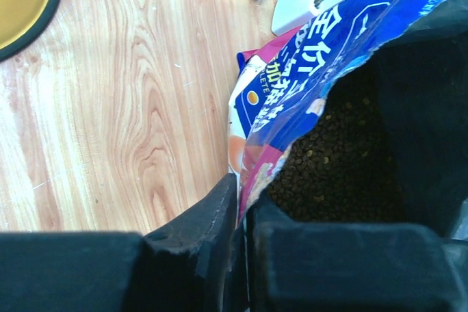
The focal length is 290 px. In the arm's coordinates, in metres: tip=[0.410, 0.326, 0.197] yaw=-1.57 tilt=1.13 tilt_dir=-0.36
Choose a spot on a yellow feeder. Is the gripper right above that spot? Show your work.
Yellow feeder: at (10, 9)
Going straight down, the gripper lands at: (141, 183)
Offset right in the image ≈ -0.113 m
Offset up in the image ≈ 0.139 m
Image right, in the arm's axes = (cos(yaw), sin(yaw)) = (cos(-1.57), sin(-1.57)) = (0.001, -1.000)
Image up, in the arm's axes = (-sin(yaw), cos(yaw)) = (1.000, 0.001)
Move = offset right × image right + offset up × image up = -0.113 × (0.001, -1.000) + 0.139 × (1.000, 0.001) = (0.139, 0.113) m
New position = tip + move = (0.410, 0.326) + (0.139, 0.113) = (0.549, 0.439) m
Length of the move = √(0.139² + 0.113²) = 0.179 m
Lined up (within 0.02 m)? 0.179 ≥ 0.02, so no
